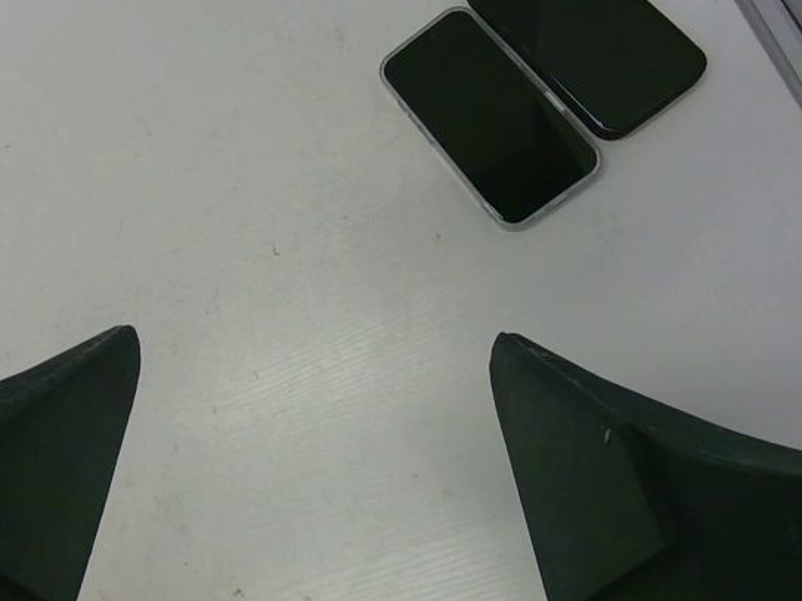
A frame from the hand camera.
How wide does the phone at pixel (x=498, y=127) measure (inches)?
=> ~2.8 in
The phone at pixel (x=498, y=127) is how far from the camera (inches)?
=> ~14.4 in
